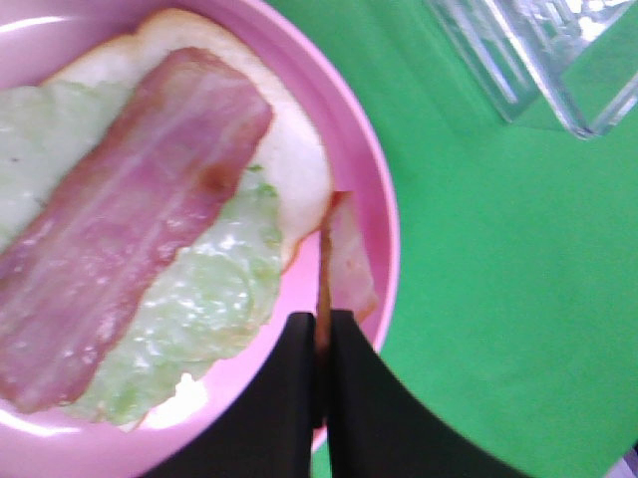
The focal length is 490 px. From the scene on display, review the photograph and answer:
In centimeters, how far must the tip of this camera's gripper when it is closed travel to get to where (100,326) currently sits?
8.6

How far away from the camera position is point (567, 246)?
0.907ft

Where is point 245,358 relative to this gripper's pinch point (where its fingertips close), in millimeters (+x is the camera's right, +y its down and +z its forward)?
(-31, 29, 91)

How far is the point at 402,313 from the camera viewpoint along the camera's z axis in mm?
246

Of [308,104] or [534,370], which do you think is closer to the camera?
[308,104]

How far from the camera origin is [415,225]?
0.792 ft

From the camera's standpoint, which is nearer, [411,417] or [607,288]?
[411,417]

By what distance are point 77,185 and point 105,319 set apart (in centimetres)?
4.5

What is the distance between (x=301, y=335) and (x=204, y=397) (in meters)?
0.126

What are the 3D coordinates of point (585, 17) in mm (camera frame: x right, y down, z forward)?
(140, -105, 259)

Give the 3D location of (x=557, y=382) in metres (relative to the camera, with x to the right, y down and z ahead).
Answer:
(0.140, 0.096, 0.288)

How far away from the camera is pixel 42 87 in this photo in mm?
155

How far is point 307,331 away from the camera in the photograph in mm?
104

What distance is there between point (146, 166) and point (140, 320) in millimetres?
53

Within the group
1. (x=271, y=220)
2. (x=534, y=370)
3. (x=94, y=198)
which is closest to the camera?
(x=94, y=198)

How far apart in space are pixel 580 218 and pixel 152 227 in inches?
9.09

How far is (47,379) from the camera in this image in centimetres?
16.5

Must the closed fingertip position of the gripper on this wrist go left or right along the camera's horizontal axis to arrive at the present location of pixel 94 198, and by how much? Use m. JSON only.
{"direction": "left", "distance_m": 0.072}

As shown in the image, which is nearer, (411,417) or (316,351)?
(411,417)

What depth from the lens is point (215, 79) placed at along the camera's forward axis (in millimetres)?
169

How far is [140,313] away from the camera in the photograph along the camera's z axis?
6.70 inches

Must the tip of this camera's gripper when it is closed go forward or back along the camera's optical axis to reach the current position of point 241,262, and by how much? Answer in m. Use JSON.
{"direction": "forward", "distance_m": 0.059}

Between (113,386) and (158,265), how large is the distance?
46mm

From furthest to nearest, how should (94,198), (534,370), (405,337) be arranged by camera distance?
1. (534,370)
2. (405,337)
3. (94,198)

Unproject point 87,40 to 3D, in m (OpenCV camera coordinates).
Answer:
(-0.082, -0.063, 0.177)

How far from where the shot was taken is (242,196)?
0.585 ft
